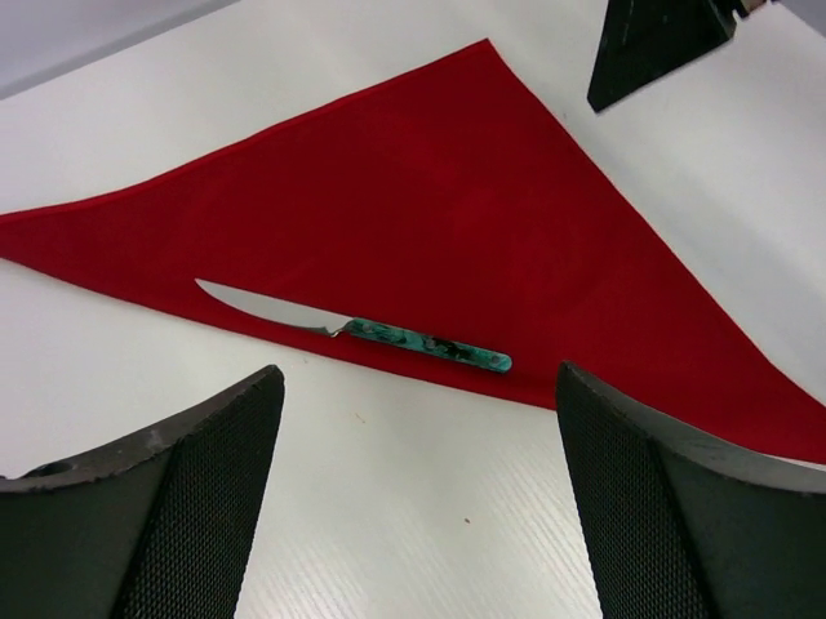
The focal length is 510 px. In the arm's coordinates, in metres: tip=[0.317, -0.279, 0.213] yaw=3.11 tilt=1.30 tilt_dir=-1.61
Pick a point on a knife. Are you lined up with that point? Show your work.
Knife: at (276, 310)
Where the gripper would land if lowered straight down: (408, 466)
Offset right in the picture ≈ -0.098 m
Offset up in the picture ≈ 0.110 m
Picture right, in the arm's axes = (cos(yaw), sin(yaw)) = (cos(3.11), sin(3.11)) = (-1.000, 0.032)
Picture up, in the arm's axes = (-sin(yaw), cos(yaw)) = (-0.032, -1.000)
Move = offset right × picture right + offset up × picture up = -0.098 × (-1.000, 0.032) + 0.110 × (-0.032, -1.000) = (0.094, -0.113) m
New position = tip + move = (0.317, -0.279) + (0.094, -0.113) = (0.411, -0.392) m
Length of the move = √(0.094² + (-0.113)²) = 0.147 m
Lined up (within 0.02 m)? 0.147 ≥ 0.02, so no
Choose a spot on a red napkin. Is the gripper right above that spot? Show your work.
Red napkin: at (429, 203)
Where the gripper would land if lowered straight down: (408, 466)
Offset right in the picture ≈ 0.015 m
Offset up in the picture ≈ 0.208 m
Picture right, in the arm's axes = (cos(yaw), sin(yaw)) = (cos(3.11), sin(3.11)) = (-1.000, 0.032)
Picture up, in the arm's axes = (-sin(yaw), cos(yaw)) = (-0.032, -1.000)
Move = offset right × picture right + offset up × picture up = 0.015 × (-1.000, 0.032) + 0.208 × (-0.032, -1.000) = (-0.022, -0.208) m
New position = tip + move = (0.317, -0.279) + (-0.022, -0.208) = (0.295, -0.487) m
Length of the move = √((-0.022)² + (-0.208)²) = 0.209 m
Lined up (within 0.02 m)? 0.209 ≥ 0.02, so no
